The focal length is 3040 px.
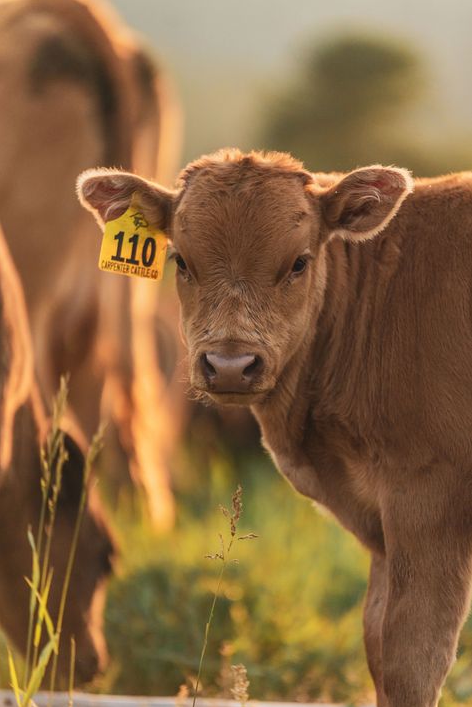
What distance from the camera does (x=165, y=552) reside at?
15922mm

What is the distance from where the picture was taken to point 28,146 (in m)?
18.5

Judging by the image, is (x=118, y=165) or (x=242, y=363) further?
(x=118, y=165)

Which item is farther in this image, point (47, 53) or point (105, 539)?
point (47, 53)

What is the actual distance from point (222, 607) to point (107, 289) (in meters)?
6.42

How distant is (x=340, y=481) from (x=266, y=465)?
1499cm

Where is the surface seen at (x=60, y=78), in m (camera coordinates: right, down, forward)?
(-1.11, -1.73, 19.19)

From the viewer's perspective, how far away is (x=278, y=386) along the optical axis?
1013 centimetres

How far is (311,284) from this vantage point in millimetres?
9867

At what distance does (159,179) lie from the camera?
21.3 meters

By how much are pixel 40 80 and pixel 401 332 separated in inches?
368

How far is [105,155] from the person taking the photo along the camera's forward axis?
19.6 meters

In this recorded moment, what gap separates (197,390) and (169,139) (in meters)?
12.3

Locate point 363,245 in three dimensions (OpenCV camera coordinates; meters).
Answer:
(0.43, -0.37, 10.36)

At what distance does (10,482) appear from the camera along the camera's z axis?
12.0 m

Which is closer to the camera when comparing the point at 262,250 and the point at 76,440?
the point at 262,250

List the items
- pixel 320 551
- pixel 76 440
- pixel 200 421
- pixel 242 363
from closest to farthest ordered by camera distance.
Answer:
pixel 242 363
pixel 76 440
pixel 320 551
pixel 200 421

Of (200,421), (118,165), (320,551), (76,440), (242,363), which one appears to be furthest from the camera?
(200,421)

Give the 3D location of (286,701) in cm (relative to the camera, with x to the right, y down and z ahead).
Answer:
(22, 149, 1306)

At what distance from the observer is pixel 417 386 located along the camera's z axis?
961 centimetres

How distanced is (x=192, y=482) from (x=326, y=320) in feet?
42.9

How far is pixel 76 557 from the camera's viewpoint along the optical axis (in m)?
12.4

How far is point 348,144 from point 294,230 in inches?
1984
